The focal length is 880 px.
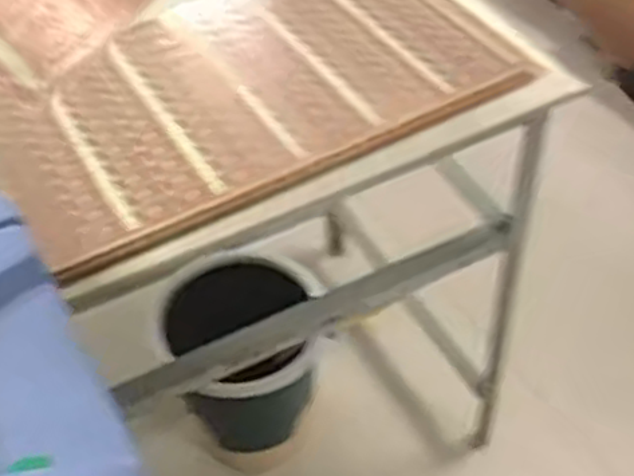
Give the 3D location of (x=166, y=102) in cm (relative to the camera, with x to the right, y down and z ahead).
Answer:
(-15.0, -13.5, 87.6)

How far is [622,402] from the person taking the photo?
1.427 meters

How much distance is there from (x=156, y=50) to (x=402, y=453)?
0.804 meters

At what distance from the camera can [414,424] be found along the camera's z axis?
56.95 inches

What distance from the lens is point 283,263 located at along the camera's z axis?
1.347 metres

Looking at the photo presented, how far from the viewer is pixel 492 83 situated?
87.8cm

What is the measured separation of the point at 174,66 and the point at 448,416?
821 millimetres

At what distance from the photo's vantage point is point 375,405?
4.702ft

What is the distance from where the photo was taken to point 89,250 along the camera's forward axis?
0.753 meters

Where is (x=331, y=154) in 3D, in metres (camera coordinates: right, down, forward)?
(0.013, -0.076, 0.807)

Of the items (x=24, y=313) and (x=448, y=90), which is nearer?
(x=24, y=313)

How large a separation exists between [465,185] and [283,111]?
0.970ft

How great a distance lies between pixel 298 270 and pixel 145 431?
1.105 feet

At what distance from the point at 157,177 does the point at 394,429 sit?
30.70 inches

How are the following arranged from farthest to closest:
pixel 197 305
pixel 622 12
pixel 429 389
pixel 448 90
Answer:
pixel 429 389 → pixel 197 305 → pixel 448 90 → pixel 622 12

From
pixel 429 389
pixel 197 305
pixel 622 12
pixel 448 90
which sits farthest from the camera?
pixel 429 389

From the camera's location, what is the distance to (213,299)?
1336 millimetres

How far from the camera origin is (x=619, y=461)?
1436 mm

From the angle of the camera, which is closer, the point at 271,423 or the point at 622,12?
the point at 622,12

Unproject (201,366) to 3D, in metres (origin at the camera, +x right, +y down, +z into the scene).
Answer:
(-0.126, 0.140, 0.959)

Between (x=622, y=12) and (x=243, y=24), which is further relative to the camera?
(x=243, y=24)

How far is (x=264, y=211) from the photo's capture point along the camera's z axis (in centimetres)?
79.2

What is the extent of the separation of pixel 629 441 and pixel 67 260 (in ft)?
3.408
